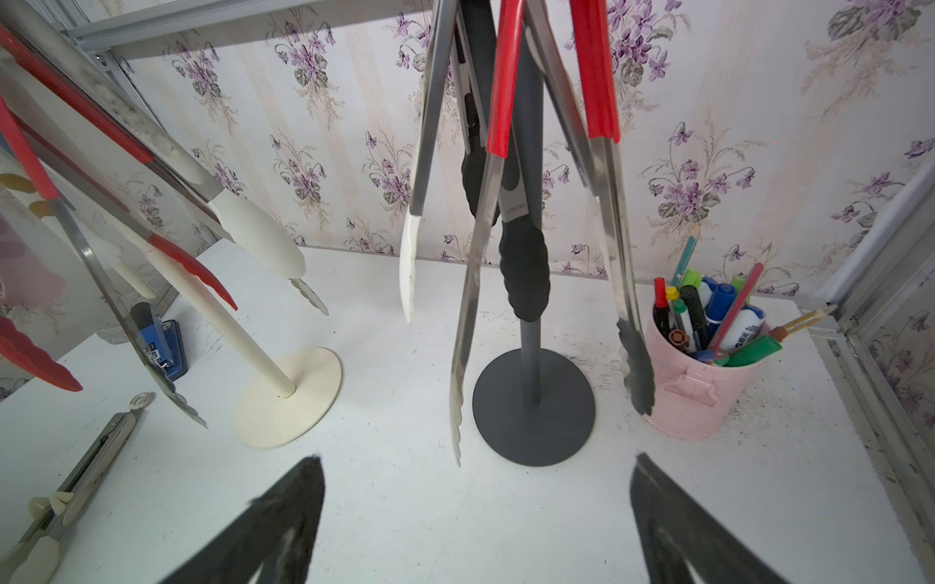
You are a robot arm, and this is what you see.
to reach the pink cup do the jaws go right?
yes
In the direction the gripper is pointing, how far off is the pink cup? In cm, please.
approximately 15.6 cm
